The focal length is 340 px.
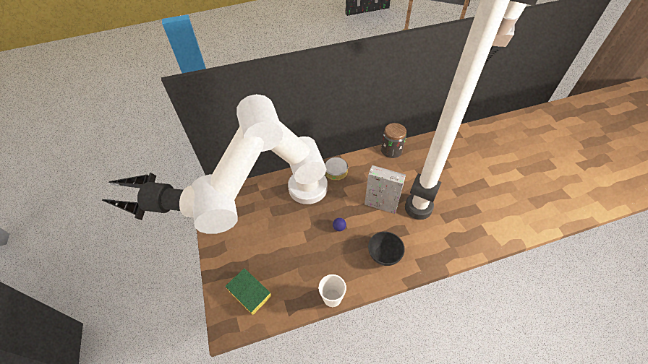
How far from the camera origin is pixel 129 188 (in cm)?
234.7

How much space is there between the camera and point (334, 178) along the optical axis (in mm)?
1201

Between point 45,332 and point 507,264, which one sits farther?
point 507,264

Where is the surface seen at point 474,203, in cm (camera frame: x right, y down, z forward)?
(50.1, 7.1, 114.2)

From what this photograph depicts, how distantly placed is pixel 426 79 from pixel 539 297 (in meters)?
1.306

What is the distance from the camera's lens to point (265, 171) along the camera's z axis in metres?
1.760

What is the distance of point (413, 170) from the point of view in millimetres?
1233

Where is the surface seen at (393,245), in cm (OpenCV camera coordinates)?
(20.9, 19.1, 104.0)

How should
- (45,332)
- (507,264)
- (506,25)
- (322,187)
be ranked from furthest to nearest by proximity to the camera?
(507,264)
(45,332)
(322,187)
(506,25)

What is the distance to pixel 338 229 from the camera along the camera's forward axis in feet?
3.480

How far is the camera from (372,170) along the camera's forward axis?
1.029m

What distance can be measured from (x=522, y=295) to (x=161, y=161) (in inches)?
96.57

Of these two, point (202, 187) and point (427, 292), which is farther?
point (427, 292)

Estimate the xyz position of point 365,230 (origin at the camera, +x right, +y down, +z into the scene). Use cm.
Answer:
(13.1, 15.4, 108.7)

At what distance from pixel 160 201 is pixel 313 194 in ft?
1.524

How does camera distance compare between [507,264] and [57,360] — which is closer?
[57,360]

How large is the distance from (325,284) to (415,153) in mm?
620

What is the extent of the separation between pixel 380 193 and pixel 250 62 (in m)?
0.693

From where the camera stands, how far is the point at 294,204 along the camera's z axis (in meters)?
1.155

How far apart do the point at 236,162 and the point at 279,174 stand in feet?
1.290

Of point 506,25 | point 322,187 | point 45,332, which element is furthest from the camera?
point 45,332

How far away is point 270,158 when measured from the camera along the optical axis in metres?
1.698

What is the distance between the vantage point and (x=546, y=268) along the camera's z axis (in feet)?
6.342
